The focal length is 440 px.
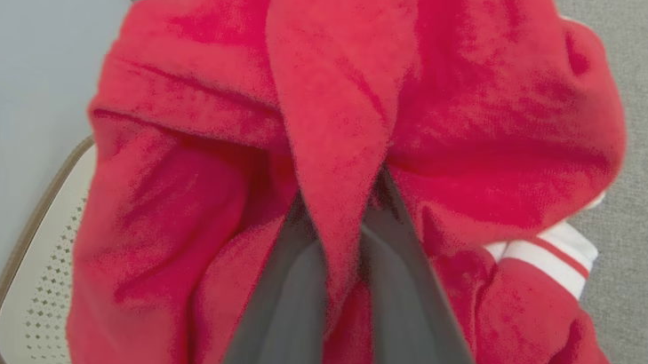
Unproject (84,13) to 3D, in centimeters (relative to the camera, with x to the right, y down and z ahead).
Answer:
(-32.2, -22.6, 56.2)

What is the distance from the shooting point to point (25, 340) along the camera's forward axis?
1.702ft

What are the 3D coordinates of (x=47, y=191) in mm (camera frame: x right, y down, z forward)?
(-343, 11, 544)

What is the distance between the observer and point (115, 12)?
620 mm

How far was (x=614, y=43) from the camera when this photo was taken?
0.851 feet

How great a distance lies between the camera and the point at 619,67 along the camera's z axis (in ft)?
0.82

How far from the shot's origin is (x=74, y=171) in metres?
0.57

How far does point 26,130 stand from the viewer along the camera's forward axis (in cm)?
51.2

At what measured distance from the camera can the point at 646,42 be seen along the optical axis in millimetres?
259

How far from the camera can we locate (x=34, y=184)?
1.766 feet

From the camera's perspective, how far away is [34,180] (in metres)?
0.54
